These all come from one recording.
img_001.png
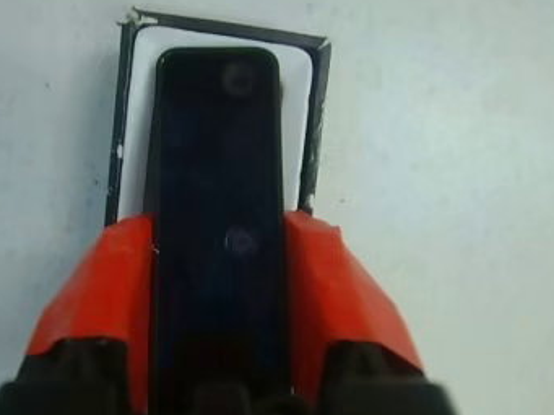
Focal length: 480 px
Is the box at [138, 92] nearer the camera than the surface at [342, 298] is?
No
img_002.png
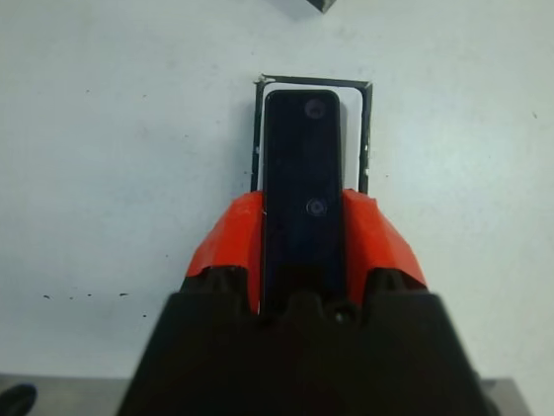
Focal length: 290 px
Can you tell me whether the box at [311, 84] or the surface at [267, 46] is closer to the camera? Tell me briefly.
Closer: the box at [311, 84]
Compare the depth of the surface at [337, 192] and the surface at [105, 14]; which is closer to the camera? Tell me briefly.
The nearer one is the surface at [337, 192].
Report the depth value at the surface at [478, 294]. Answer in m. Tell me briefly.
0.139m from the camera.
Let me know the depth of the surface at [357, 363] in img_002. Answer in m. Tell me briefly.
Maybe 0.047m.
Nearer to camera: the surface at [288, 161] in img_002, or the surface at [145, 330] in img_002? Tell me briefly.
I'd say the surface at [288, 161] in img_002.
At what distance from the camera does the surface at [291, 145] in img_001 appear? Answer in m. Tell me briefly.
Its depth is about 0.116m.
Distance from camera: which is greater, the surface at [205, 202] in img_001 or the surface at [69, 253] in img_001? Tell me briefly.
I'd go with the surface at [69, 253] in img_001.
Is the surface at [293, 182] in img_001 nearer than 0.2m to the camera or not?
Yes
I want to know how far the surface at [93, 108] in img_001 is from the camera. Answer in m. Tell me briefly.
0.130m, roughly.
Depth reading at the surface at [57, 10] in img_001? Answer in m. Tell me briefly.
Its depth is about 0.129m.
